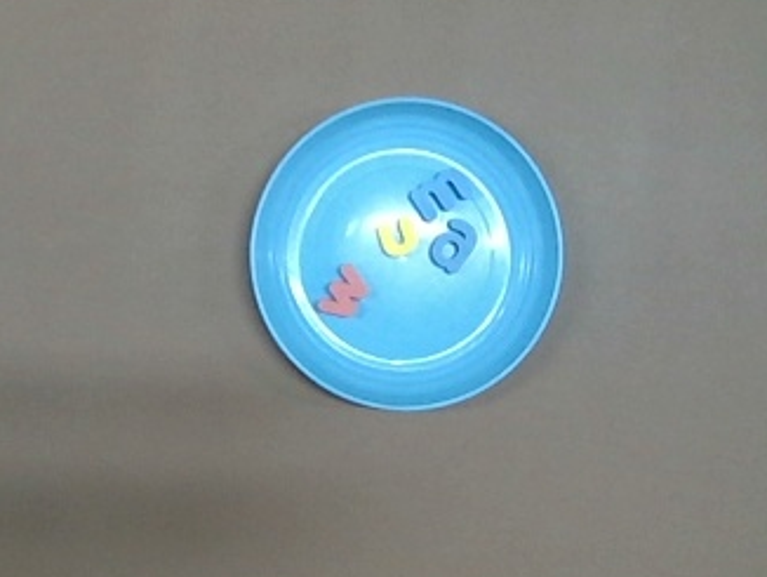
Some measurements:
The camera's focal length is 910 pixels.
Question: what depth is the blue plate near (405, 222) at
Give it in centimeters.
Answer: 59.4

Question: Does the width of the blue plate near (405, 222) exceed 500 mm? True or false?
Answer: false

